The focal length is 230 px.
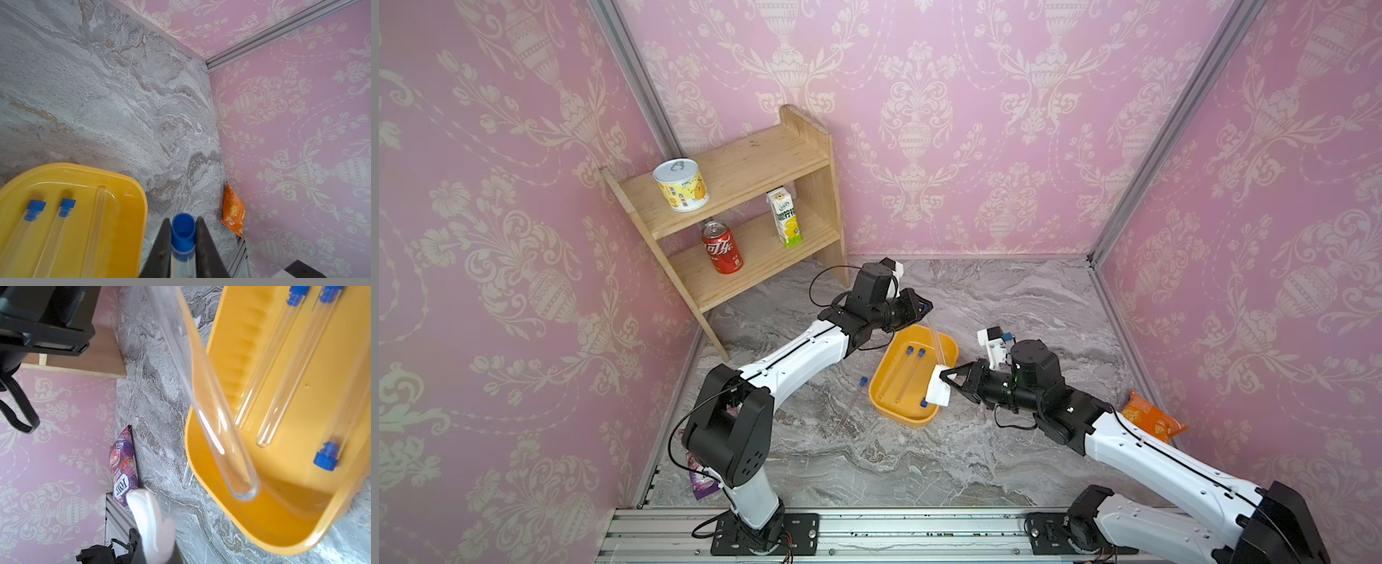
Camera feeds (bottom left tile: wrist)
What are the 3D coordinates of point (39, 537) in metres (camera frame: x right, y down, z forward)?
(-0.424, 0.304, 0.639)

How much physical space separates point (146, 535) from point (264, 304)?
0.258 meters

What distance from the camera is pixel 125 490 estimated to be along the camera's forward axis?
551mm

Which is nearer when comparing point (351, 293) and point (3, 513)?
point (351, 293)

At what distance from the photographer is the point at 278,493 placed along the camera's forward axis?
0.259m

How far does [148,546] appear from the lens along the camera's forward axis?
0.082 m

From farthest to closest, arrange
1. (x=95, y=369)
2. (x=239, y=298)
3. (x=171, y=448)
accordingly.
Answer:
(x=95, y=369), (x=171, y=448), (x=239, y=298)

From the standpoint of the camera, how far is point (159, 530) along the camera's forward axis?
84 mm

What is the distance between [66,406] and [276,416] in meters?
0.595

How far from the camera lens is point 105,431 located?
725 mm

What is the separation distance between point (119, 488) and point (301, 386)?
18.41 inches

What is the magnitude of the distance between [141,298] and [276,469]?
0.481 m

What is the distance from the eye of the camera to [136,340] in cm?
56.5

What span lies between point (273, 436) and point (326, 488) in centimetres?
6.3

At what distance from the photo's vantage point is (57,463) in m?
0.652

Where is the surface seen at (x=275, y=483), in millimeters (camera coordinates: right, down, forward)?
(91, 56, 264)

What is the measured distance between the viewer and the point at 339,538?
224mm

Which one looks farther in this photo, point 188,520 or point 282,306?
point 188,520

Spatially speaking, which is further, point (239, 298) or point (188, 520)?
point (188, 520)

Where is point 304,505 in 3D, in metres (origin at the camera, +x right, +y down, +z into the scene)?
(0.109, 0.069, 0.241)

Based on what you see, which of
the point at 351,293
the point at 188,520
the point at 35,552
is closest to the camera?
the point at 351,293

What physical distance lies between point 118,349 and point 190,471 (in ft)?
1.445

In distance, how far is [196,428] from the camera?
28.7 cm
